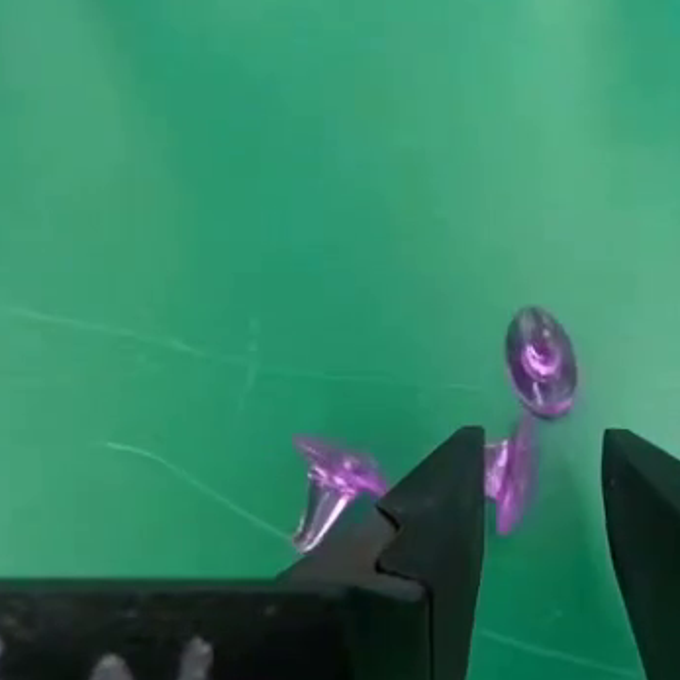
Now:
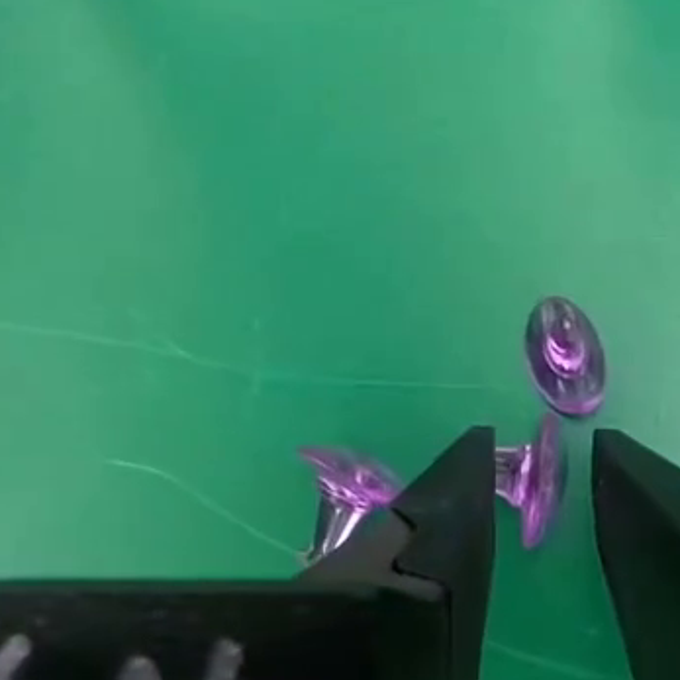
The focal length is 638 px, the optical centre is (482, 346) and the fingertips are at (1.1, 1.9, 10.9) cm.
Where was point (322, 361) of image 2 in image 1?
[314, 357]
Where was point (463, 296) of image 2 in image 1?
[447, 303]
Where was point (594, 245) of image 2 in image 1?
[569, 261]
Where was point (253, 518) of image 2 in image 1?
[246, 503]
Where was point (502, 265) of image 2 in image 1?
[484, 275]
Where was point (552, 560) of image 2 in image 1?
[521, 544]
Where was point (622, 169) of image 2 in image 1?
[596, 191]
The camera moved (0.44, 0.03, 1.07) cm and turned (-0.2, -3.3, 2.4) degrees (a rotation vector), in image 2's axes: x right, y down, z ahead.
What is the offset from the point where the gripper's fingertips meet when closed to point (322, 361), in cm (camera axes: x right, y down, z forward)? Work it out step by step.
Same point in image 1: (314, 357)
Lens distortion: small
With the camera's turn undone = (314, 357) rotated by (0.2, 3.3, -2.4) degrees = (353, 361)
Disparity in x = 353 - 322 = 31 px
Pixels from centre = 353 - 482 = -129 px
Depth = (focal length × move right - pixels from centre × move ahead) / disparity = (638 × 0.44 - (-129) × 1.07) / 31 = (280.72 - (-138.03)) / 31 = 418.75 / 31 = 13.5 cm
Right of the camera = (x - centre x) × depth / focal length = (322 - 482) × 13.5 / 638 = -3.4 cm
Down from the camera = (y - centre y) × depth / focal length = (361 - 346) × 13.5 / 638 = 0.3 cm
Offset = (right, down, depth) - fingertips = (-3.4, 0.3, 13.5) - (1.1, 1.9, 10.9) = (-4.5, -1.6, 2.6) cm
Between the fingers? no
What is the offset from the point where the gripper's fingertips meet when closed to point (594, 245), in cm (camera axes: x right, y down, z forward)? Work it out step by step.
Same point in image 1: (569, 261)
Lens distortion: small
With the camera's turn undone = (569, 261) rotated by (0.2, 3.3, -2.4) degrees = (603, 254)
Disparity in x = 603 - 594 = 9 px, too small to triangulate
Depth ≈ 13.5 cm
Right of the camera = (x - centre x) × depth / focal length = (594 - 482) × 13.5 / 638 = 2.4 cm
Down from the camera = (y - centre y) × depth / focal length = (245 - 346) × 13.5 / 638 = -2.1 cm
Offset = (right, down, depth) - fingertips = (2.4, -2.1, 13.5) - (1.1, 1.9, 10.9) = (1.3, -4.0, 2.6) cm
Between the fingers? no
